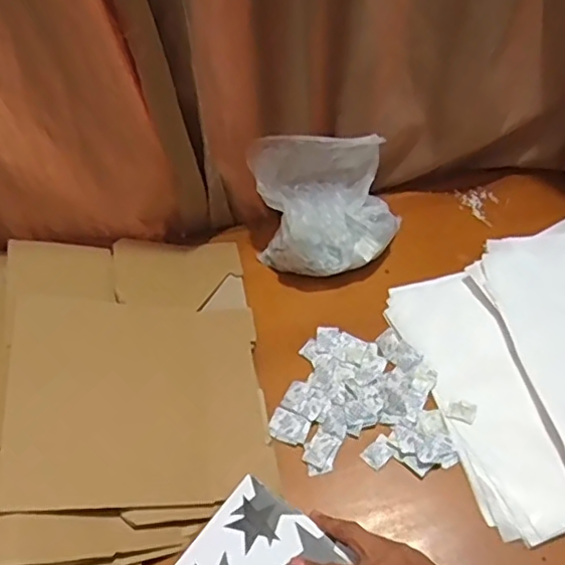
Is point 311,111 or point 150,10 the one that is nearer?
point 150,10

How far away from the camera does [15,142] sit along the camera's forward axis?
74.7cm

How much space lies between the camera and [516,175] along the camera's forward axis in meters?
1.023

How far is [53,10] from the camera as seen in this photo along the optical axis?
2.097 feet

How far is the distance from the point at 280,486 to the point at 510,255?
0.454m

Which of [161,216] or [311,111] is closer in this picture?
[311,111]

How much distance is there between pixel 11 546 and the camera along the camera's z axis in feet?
2.065

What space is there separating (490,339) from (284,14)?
0.493 meters

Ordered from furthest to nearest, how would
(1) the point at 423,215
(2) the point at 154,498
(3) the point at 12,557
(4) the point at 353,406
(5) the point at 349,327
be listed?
(1) the point at 423,215
(5) the point at 349,327
(4) the point at 353,406
(2) the point at 154,498
(3) the point at 12,557

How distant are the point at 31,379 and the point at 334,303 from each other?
414 mm

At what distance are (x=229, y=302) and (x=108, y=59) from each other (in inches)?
14.49

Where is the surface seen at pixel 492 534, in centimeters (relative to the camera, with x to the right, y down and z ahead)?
(23.3, 27.9, 68.8)

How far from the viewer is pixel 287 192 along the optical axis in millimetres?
887

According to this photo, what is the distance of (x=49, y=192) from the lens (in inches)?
32.22

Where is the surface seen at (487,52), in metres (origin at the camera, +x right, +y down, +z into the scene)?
(0.277, -0.311, 0.836)

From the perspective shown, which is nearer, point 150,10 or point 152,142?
point 150,10

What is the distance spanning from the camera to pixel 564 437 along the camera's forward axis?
72.4cm

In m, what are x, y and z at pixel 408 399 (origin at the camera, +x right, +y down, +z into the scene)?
(0.160, 0.148, 0.784)

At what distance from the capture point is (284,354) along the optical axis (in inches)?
33.52

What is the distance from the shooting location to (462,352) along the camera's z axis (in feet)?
2.706

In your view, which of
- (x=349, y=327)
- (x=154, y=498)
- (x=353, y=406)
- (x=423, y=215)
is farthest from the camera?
(x=423, y=215)

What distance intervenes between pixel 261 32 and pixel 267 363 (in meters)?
0.426

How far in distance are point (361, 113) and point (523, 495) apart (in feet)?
1.788
